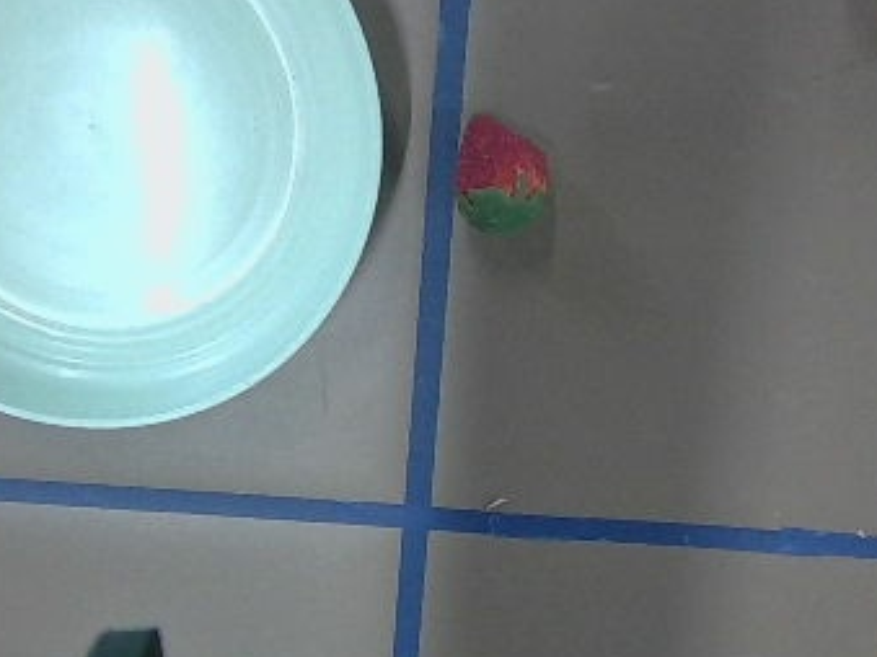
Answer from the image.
Q: Does a rightward nudge carry the plate near x=71, y=96 away from the centre or toward the centre of the image?
[A] away from the centre [B] toward the centre
A: [B] toward the centre
Q: Mirror this picture across its horizontal midline: is the plate near x=71, y=96 now left or right of centre?
[A] right [B] left
A: [B] left
